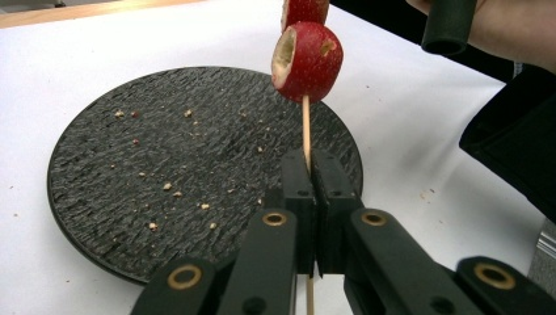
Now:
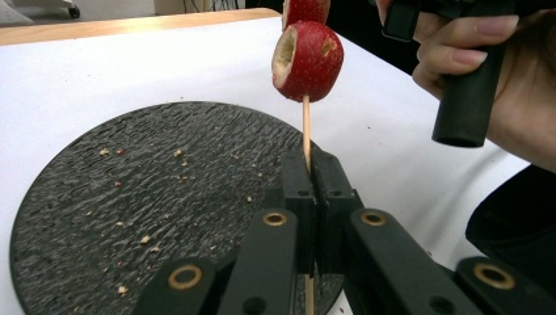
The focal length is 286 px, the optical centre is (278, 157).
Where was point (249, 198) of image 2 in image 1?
[260, 149]
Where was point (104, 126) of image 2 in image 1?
[116, 91]
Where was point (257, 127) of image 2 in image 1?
[261, 88]
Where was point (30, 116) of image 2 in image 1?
[43, 89]
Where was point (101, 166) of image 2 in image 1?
[118, 126]
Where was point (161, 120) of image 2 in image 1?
[169, 84]
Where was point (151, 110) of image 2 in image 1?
[158, 76]
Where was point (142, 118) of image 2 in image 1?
[151, 83]
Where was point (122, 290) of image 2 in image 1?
[153, 226]
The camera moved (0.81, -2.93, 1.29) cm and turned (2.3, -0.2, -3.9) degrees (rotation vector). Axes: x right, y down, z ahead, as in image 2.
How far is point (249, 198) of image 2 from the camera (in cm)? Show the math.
Match in image 1: (260, 149)
Lens distortion: small
With the camera's turn undone = (260, 149) rotated by (-2.3, 0.2, 3.9) degrees = (261, 159)
Shift in y = 159 - 198 = -39 px
Pixels from centre = 159 - 157 = 2 px
Depth = (focal length * move down - pixels from centre * move ahead) / shift = (286 * (-2.93) - 2 * 1.29) / (-39) = (-837.98 - 2.58) / (-39) = -840.56 / (-39) = 21.6 cm
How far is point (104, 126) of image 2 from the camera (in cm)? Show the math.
Match in image 1: (116, 91)
Lens distortion: small
With the camera's turn undone = (116, 91) rotated by (-2.3, 0.2, 3.9) degrees = (123, 92)
Shift in y = 92 - 126 = -34 px
Pixels from centre = 92 - 157 = -65 px
Depth = (focal length * move down - pixels from centre * move ahead) / shift = (286 * (-2.93) - (-65) * 1.29) / (-34) = (-837.98 - (-83.85)) / (-34) = -754.13 / (-34) = 22.2 cm
